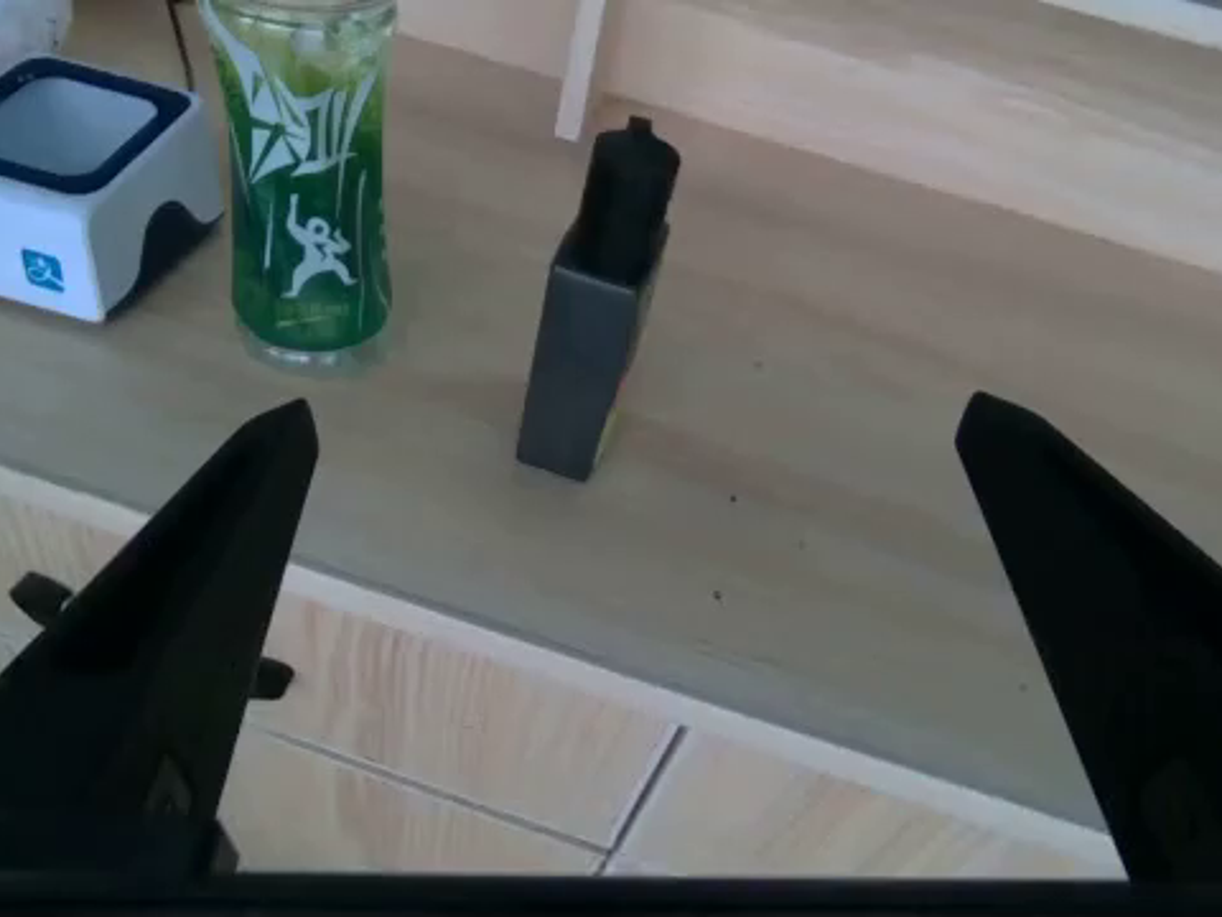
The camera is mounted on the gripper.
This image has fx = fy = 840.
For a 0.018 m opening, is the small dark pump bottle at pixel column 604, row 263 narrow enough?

No.

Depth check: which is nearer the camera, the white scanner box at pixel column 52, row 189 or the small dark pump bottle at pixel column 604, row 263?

small dark pump bottle

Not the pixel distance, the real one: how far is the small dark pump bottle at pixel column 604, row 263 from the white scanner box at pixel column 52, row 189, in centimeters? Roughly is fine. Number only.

24

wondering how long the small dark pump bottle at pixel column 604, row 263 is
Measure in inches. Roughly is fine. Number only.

6

